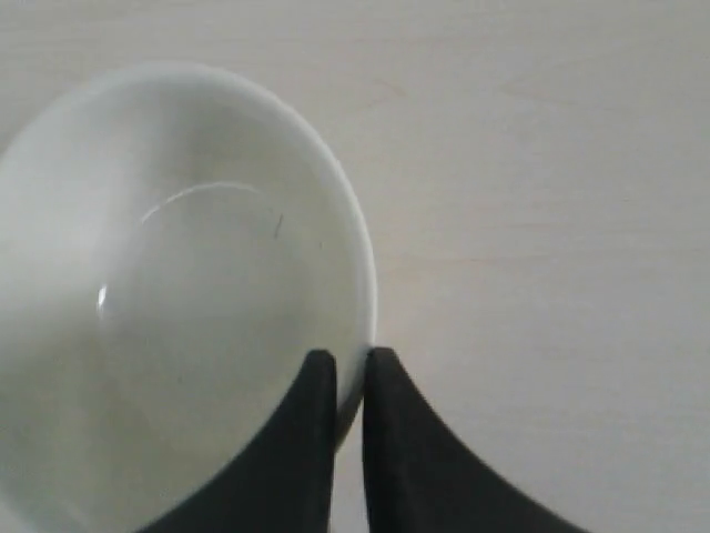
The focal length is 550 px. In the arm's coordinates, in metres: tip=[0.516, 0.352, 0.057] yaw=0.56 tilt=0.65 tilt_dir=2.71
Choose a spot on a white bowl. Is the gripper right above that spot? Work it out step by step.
White bowl: pixel (189, 300)
Going straight down, the gripper lands at: (412, 377)
Gap right in the picture ≈ -0.070 m
Gap up in the picture ≈ 0.022 m
Picture right, in the arm's axes = (cos(yaw), sin(yaw)) = (cos(0.56), sin(0.56)) = (0.847, 0.531)
Picture up, in the arm's axes = (-sin(yaw), cos(yaw)) = (-0.531, 0.847)
Move = gap right * picture right + gap up * picture up = -0.070 * (0.847, 0.531) + 0.022 * (-0.531, 0.847) = (-0.071, -0.019) m
New position = tip + move = (0.516, 0.352) + (-0.071, -0.019) = (0.445, 0.333) m
Length of the move = sqrt((-0.071)^2 + (-0.019)^2) = 0.073 m
Lined up (within 0.02 m)? 0.073 >= 0.02, so no
